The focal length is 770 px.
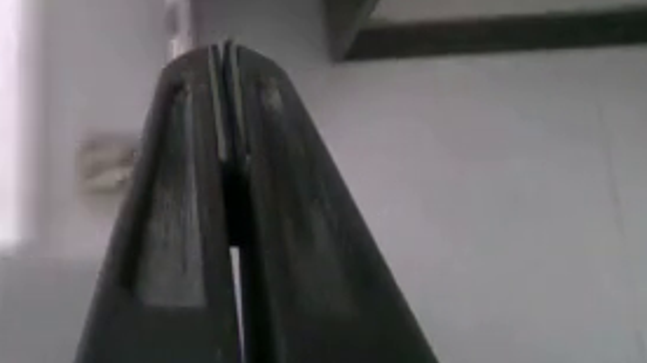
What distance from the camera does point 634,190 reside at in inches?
40.46

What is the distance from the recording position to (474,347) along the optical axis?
0.99 meters

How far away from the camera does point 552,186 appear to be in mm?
1009

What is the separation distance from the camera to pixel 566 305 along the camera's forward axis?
101.0 cm

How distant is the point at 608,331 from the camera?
1.02 m
